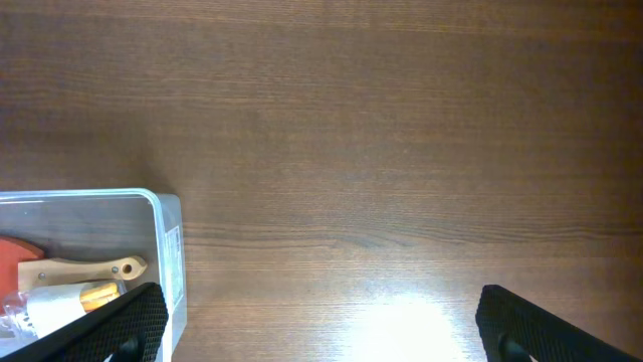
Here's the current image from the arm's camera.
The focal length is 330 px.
**Moving forward 90 mm along where it's aimed, does the hand stay short of the label located at <175, 255>?**
Yep

**whats the distance gripper tips -> the container located at <90, 225>
(in millimeters)**
390

**I want to know how far the wooden handle located at <47, 272> is from the camera. (in millimeters)**
357

**Sideways distance, fingertips to the wooden handle located at <47, 272>? (in millimeters) Count right as positive.**
-301

